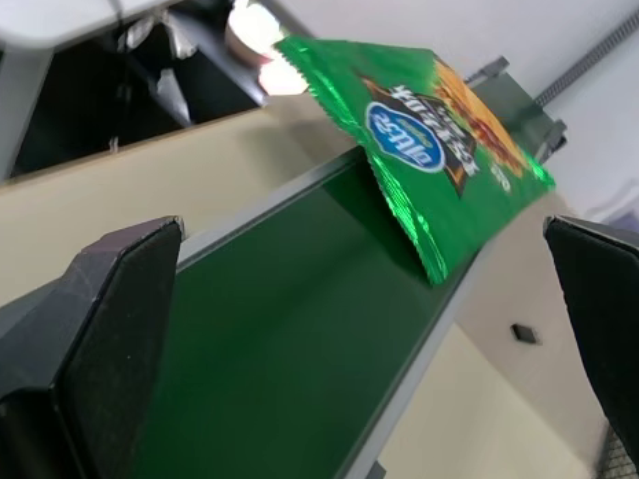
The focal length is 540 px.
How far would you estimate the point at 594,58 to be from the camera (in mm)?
776

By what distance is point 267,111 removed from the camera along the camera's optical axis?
34.5 cm

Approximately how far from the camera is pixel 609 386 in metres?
0.085

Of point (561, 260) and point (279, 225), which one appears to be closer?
point (561, 260)

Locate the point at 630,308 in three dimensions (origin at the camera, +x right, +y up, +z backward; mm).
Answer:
(46, -10, -80)

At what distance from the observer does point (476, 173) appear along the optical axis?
30.9 cm

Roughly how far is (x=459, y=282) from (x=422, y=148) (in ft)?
0.241

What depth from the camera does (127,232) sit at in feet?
0.299

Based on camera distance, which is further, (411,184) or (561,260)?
(411,184)

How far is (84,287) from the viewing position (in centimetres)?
7.2

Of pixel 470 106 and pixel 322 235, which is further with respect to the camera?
pixel 470 106

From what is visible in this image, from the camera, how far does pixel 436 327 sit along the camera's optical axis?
23.2 centimetres

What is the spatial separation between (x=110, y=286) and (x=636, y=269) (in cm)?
7.4

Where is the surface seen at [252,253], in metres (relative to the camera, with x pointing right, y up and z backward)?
(-0.024, -0.005, -0.193)

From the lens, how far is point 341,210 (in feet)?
0.795

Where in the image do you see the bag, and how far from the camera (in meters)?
[434, 147], 0.295 meters

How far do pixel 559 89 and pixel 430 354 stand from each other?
2.375 feet

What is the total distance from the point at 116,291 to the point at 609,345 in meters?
0.074
